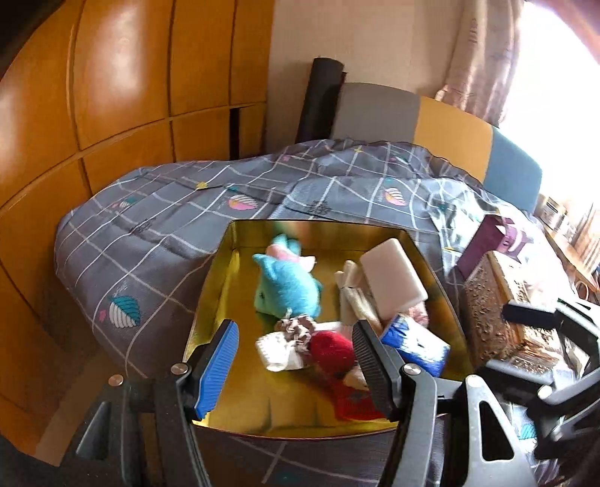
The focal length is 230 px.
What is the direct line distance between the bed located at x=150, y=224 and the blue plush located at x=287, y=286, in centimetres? 35.0
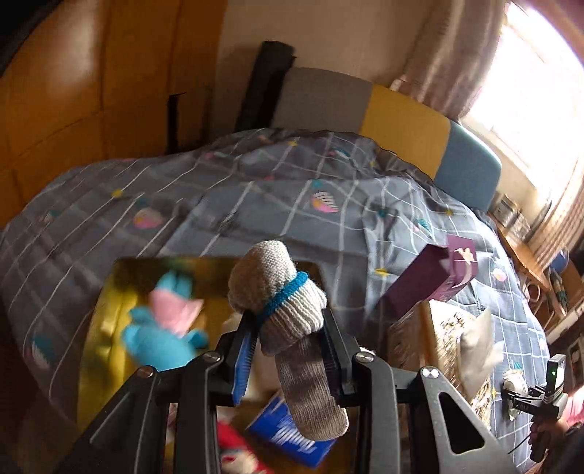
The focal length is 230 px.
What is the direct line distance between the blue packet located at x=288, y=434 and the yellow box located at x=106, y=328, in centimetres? 23.5
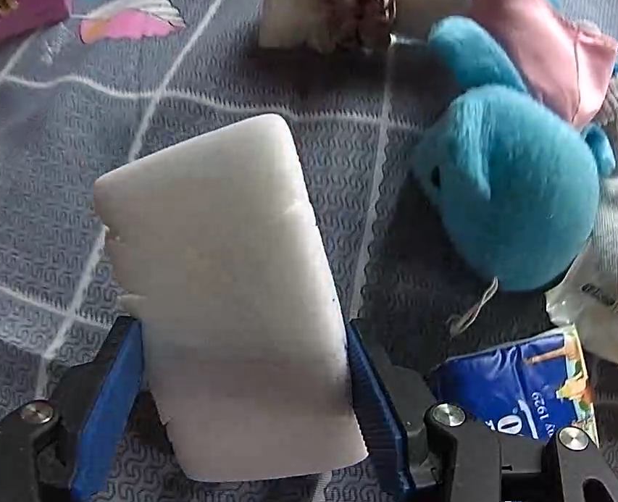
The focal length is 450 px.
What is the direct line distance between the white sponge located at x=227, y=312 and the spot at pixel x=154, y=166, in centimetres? 4.1
